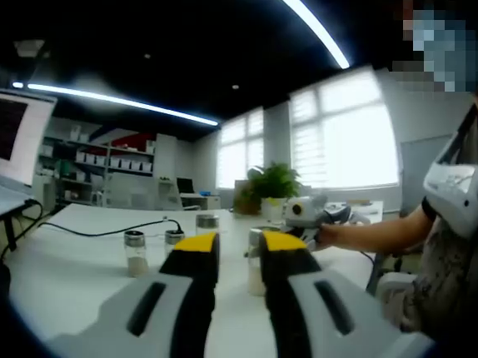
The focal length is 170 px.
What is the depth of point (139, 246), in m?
0.257
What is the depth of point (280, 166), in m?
1.141
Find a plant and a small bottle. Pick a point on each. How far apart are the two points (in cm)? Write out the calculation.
Plant: at (275, 182), depth ≈ 108.5 cm
Small bottle: at (134, 239), depth ≈ 25.4 cm
Gap in the image plane ≈ 42.5 cm
Depth gap = 108.5 - 25.4 = 83.1 cm
Distance = √(gap in the image plane² + depth gap²) = √(42.5² + 83.1²) = 93.3 cm
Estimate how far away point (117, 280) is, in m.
0.196
